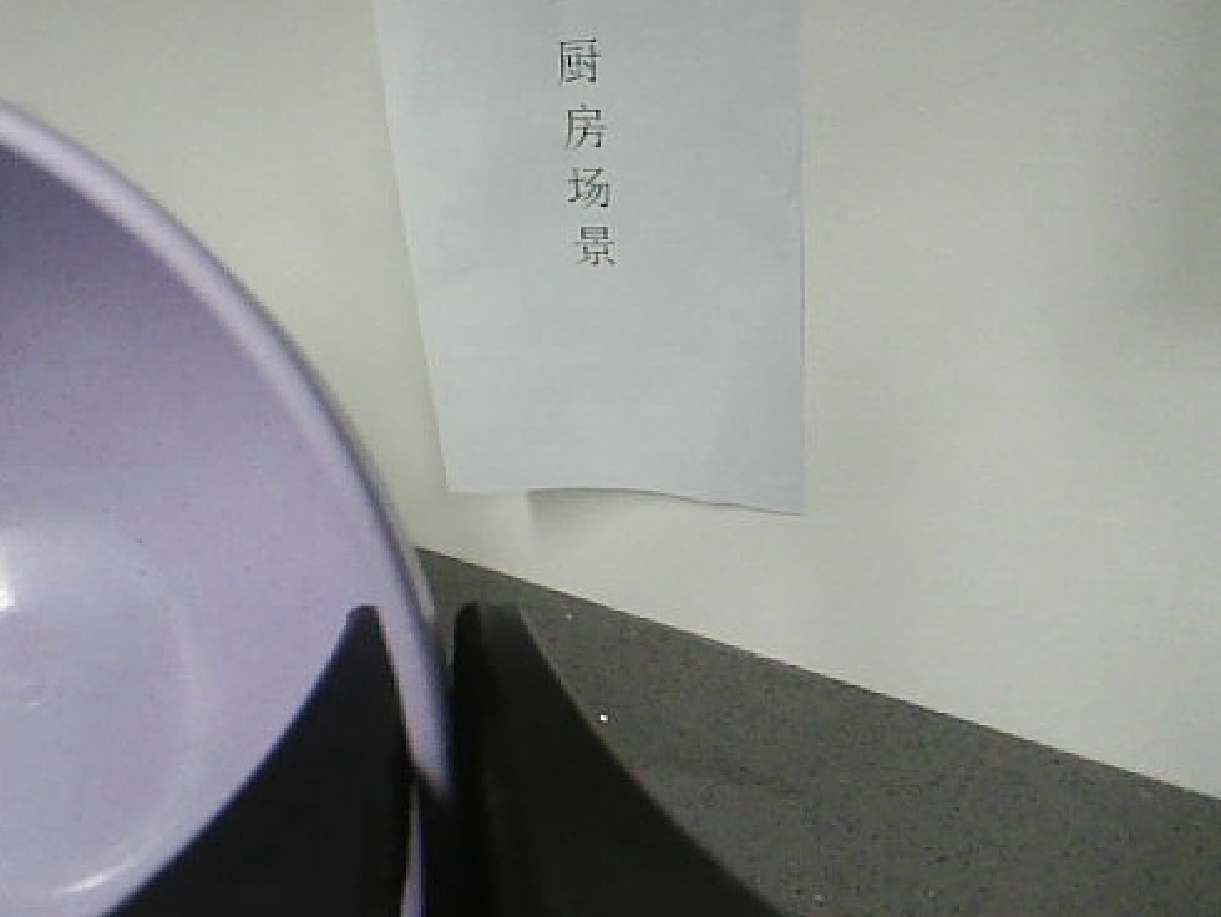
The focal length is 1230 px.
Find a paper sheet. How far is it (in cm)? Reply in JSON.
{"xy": [599, 133], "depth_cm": 62.4}
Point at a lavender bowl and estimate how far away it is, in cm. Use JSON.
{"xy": [18, 532], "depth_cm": 16.0}
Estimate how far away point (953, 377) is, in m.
0.591
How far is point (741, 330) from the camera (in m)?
0.645
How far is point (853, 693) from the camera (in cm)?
70.5
